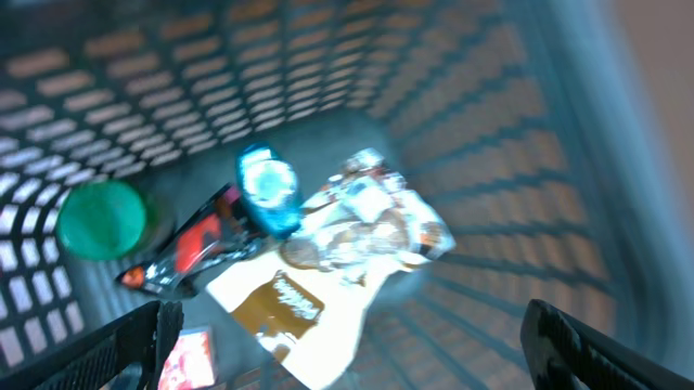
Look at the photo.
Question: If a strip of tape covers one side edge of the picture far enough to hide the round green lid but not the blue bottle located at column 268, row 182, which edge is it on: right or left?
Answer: Left

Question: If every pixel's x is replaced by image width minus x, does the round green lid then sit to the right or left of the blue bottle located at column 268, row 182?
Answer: Right

